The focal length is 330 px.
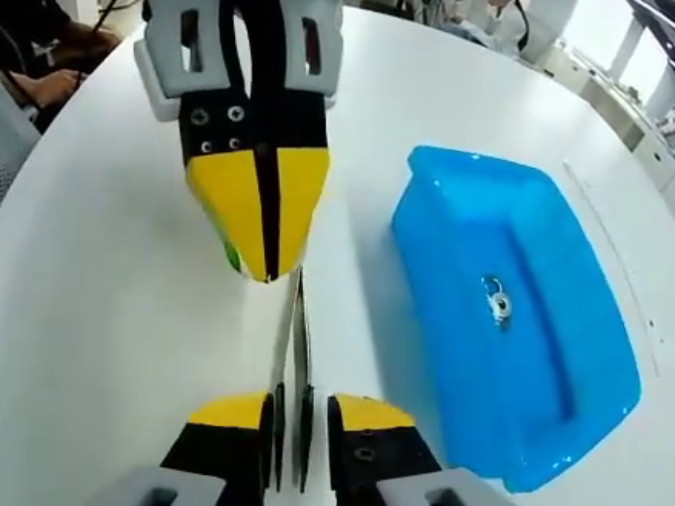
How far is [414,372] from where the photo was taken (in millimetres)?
150

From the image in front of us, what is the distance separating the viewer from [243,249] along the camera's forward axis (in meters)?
0.105

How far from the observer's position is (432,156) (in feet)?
0.534

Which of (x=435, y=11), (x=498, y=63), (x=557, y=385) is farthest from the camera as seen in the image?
(x=435, y=11)

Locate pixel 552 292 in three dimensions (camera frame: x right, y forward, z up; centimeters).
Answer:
(14.8, 18.7, -2.7)

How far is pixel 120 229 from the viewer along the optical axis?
5.99 inches

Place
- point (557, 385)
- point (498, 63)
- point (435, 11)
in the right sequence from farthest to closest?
1. point (435, 11)
2. point (498, 63)
3. point (557, 385)

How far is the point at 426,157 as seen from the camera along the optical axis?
0.161m

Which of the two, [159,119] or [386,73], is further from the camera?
[386,73]

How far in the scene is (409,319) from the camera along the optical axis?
16.6 cm

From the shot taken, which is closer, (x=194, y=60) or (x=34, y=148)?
(x=194, y=60)

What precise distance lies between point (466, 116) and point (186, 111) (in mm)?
325

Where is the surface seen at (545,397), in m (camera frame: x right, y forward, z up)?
(0.129, 0.155, -0.087)

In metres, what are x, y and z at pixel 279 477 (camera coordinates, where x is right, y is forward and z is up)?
(-0.021, 0.109, -0.092)

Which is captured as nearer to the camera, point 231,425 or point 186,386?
point 231,425

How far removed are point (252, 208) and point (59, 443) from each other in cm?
13.8

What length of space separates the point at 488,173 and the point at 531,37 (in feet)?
7.698

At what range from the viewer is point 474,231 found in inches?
8.39

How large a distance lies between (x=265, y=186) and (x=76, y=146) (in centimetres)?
19.0

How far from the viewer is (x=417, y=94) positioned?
12.71 inches

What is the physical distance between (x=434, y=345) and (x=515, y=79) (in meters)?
0.626

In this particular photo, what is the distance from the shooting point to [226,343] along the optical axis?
0.136m

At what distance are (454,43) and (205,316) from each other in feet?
2.227
